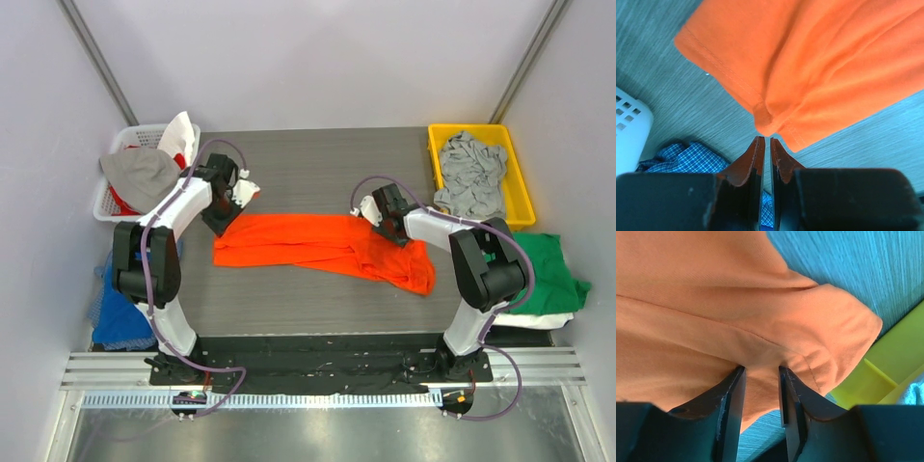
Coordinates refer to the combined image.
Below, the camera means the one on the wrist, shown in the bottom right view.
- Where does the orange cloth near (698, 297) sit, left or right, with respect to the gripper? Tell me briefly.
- From what I can see, left.
